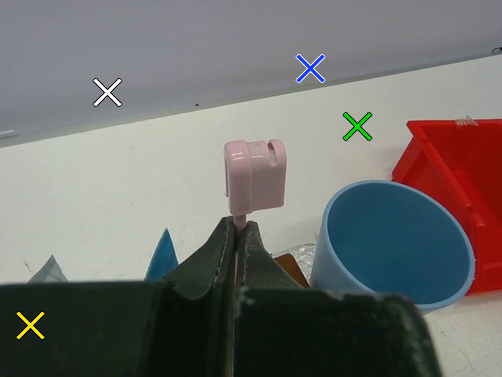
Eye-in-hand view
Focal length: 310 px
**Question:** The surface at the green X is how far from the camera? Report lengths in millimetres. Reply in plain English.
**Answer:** Looking through the camera, the surface at the green X is about 458 mm away.

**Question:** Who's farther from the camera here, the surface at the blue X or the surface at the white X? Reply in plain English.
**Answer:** Of the surface at the blue X and the surface at the white X, the more distant from the viewpoint is the surface at the blue X.

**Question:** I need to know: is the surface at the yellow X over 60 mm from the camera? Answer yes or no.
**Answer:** no

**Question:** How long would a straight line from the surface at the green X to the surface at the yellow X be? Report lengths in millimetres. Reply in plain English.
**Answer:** Taking depth into account, the surface at the green X and the surface at the yellow X are 478 mm apart.

